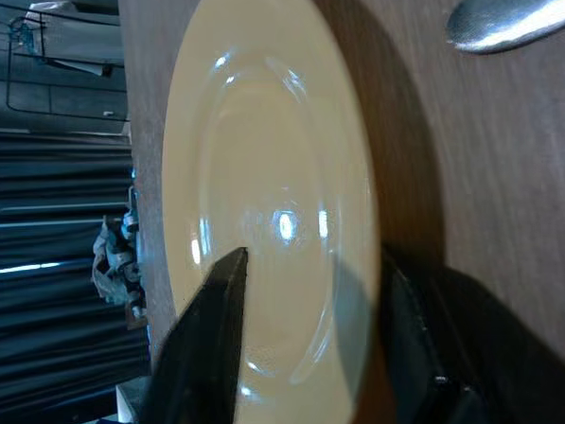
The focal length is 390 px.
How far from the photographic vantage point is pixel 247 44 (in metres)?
0.157

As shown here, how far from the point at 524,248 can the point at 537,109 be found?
0.028 m

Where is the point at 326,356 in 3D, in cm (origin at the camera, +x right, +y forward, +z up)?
(1.4, 12.2, -4.5)

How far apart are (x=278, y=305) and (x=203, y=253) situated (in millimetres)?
85

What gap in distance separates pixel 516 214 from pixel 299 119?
72mm

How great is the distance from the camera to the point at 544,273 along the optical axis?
77 mm

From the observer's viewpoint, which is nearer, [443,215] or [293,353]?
[443,215]

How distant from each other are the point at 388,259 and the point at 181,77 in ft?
0.565

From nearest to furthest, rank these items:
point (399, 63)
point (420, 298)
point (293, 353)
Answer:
point (420, 298), point (399, 63), point (293, 353)

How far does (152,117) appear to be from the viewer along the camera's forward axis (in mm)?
412

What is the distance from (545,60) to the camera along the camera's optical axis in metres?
0.073

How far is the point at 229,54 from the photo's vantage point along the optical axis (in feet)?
0.570

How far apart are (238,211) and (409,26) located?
0.114 m

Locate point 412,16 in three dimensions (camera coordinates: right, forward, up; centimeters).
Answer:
(3.3, 9.8, 5.0)

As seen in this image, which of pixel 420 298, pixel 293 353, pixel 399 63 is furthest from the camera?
pixel 293 353

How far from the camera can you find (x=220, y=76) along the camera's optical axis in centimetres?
18.7

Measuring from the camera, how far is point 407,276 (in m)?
0.077

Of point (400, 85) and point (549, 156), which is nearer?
point (549, 156)

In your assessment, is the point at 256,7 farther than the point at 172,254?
No

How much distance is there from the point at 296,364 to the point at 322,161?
83 millimetres

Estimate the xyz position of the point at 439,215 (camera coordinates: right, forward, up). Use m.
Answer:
(0.039, 0.096, -0.001)

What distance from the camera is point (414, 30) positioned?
0.320ft

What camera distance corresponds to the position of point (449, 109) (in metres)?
0.091
